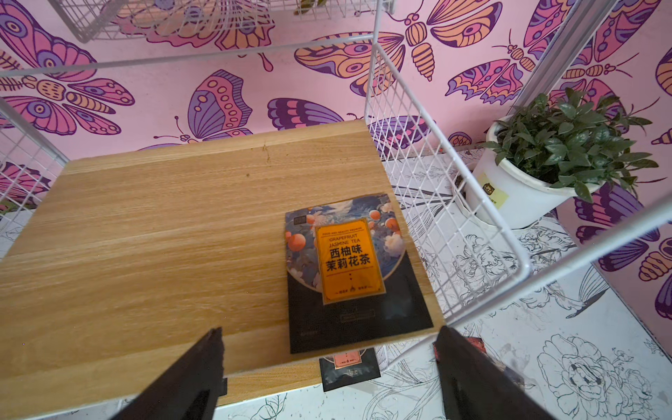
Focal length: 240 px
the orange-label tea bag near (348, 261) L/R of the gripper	right
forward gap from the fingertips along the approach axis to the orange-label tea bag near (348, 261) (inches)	2
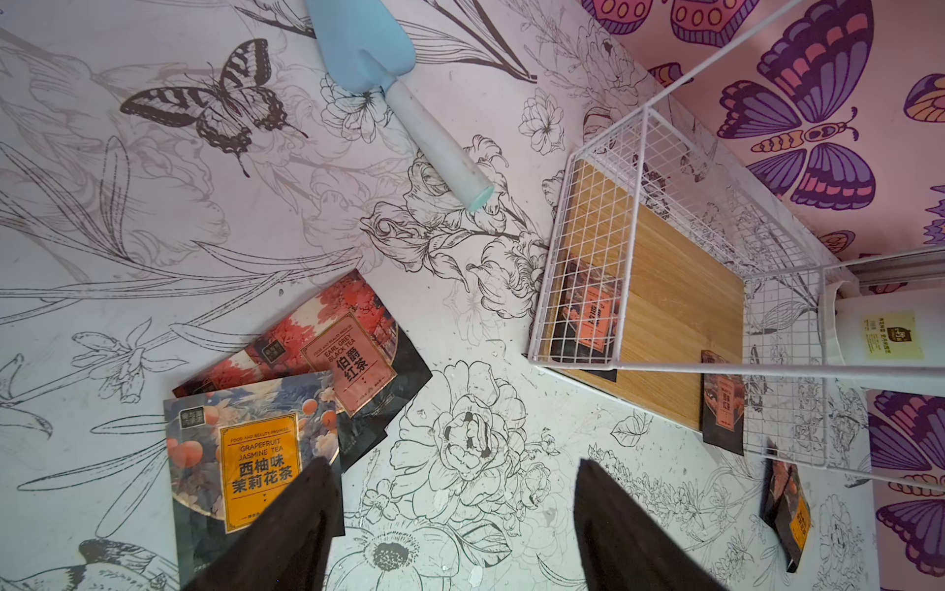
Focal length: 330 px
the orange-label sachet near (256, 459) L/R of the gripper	left
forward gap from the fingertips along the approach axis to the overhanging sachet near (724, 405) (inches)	8
